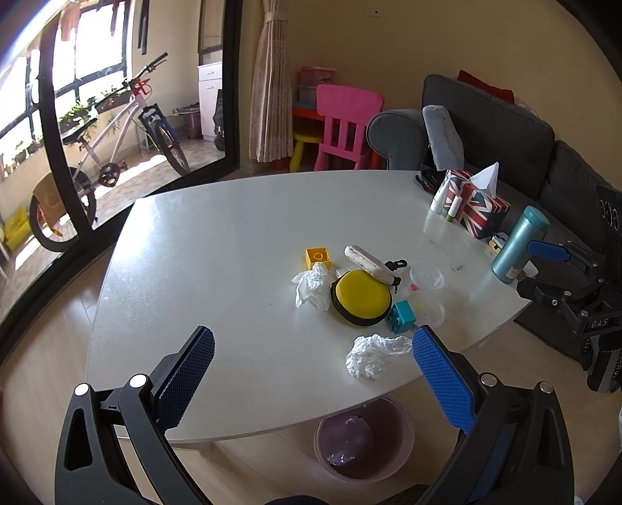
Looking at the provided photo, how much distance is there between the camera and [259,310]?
0.308 meters

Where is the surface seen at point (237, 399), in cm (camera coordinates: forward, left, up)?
(22.2, 8.4, -14.9)

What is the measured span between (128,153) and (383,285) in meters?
2.813

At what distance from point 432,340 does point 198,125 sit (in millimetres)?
2679

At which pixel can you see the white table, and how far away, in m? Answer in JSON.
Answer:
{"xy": [218, 241], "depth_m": 0.394}

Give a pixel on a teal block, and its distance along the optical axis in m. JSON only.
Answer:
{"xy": [402, 317], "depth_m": 0.280}

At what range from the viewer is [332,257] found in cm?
38.8

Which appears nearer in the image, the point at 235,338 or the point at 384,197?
the point at 235,338

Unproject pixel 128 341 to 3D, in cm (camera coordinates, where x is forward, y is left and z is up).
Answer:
(24.2, 25.6, -10.8)

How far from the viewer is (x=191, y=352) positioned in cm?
8.5

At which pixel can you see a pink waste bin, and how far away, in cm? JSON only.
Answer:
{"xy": [365, 437], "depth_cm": 52.5}

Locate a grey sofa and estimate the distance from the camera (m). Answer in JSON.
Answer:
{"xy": [494, 131], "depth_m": 0.803}

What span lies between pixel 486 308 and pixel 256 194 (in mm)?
520

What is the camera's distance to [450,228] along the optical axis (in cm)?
48.9

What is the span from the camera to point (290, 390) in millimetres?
237

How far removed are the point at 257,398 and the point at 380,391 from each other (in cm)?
13.9

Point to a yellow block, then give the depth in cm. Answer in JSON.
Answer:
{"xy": [318, 257], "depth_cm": 35.9}

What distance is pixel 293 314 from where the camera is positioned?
1.010 ft

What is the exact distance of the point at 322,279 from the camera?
306mm

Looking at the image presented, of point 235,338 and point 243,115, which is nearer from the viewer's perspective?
point 235,338

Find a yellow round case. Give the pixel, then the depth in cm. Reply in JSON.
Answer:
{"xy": [362, 297], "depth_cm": 29.2}

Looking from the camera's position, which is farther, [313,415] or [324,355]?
[324,355]

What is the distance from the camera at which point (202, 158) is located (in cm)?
171.1
